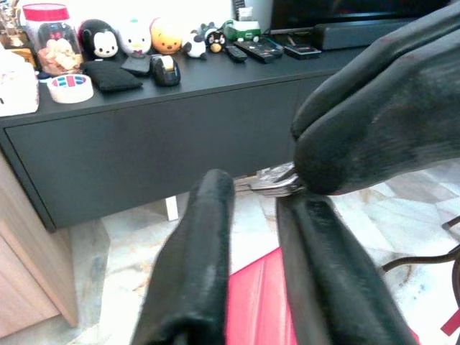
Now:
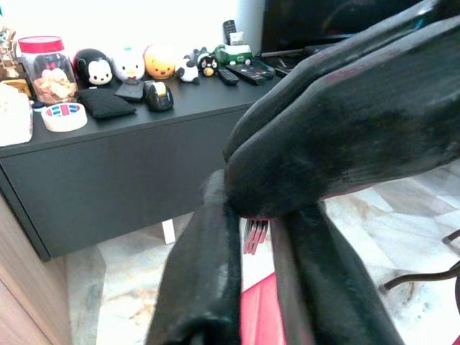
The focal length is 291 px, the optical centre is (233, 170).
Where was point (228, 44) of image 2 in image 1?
[237, 19]
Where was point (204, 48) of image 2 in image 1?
[212, 23]
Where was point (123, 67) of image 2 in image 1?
[129, 40]
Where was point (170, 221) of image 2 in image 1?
[174, 198]
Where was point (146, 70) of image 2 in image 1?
[153, 44]
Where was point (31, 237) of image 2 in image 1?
[38, 208]
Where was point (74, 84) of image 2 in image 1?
[79, 55]
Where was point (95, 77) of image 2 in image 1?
[100, 50]
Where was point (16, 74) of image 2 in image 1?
[21, 43]
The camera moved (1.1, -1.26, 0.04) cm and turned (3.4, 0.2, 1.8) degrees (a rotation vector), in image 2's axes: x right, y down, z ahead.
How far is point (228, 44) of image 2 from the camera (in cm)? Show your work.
In image 1: (237, 19)
Lens distortion: small
Corrected for the turn = (237, 19) rotated by (-3.4, -0.2, -1.8) degrees = (232, 40)
Shift in x = 232 − 228 = 4 px, too small to triangulate
Estimated depth ≈ 112.2 cm
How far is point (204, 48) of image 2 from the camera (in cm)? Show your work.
In image 1: (212, 23)
Lens distortion: small
Corrected for the turn = (212, 23) rotated by (-3.4, -0.2, -1.8) degrees = (207, 45)
Shift in x = 207 − 204 = 3 px, too small to triangulate
Estimated depth ≈ 108.8 cm
